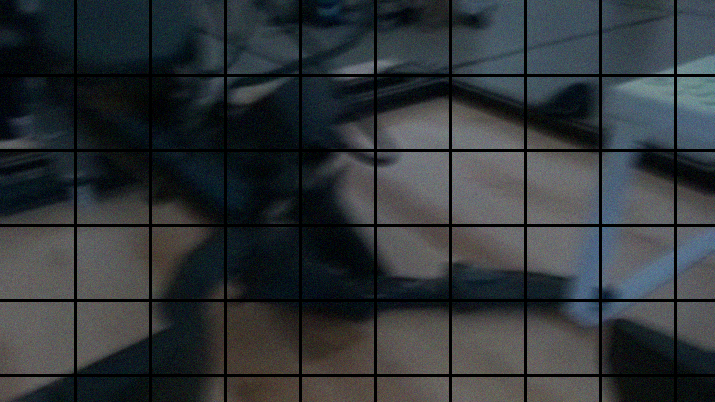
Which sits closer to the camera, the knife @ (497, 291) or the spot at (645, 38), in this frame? That's the knife @ (497, 291).
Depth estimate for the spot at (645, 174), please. That's 48.5 centimetres.
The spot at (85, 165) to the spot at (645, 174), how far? 47.3 centimetres
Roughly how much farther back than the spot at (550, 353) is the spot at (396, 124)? I'd say 30.7 centimetres.
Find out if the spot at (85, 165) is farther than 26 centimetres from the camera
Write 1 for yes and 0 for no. 1
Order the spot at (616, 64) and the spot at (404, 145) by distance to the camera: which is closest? the spot at (404, 145)
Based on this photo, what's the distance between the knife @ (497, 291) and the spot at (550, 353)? It comes to 4.7 centimetres.
